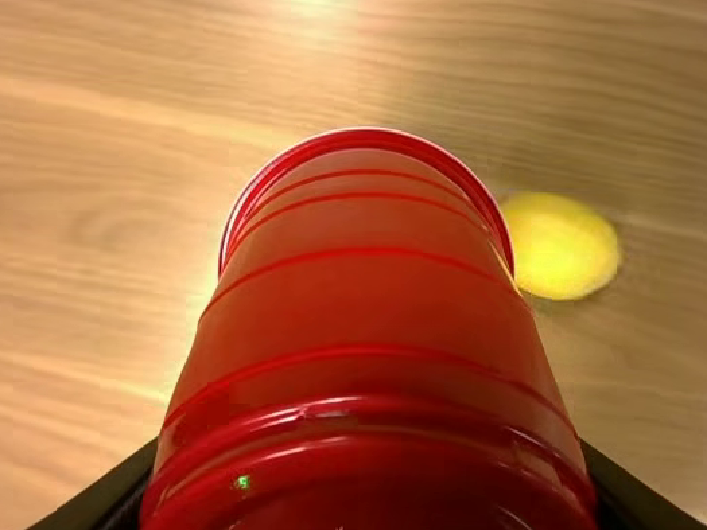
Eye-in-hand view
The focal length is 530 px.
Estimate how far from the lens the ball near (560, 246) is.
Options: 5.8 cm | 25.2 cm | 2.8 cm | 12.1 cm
25.2 cm
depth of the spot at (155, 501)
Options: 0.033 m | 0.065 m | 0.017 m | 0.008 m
0.065 m
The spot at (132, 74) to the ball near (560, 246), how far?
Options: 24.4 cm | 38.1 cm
24.4 cm
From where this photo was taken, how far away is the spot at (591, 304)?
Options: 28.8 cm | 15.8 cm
28.8 cm
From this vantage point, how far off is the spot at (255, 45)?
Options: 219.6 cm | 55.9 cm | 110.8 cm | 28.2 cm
28.2 cm
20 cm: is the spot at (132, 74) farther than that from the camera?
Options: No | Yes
Yes
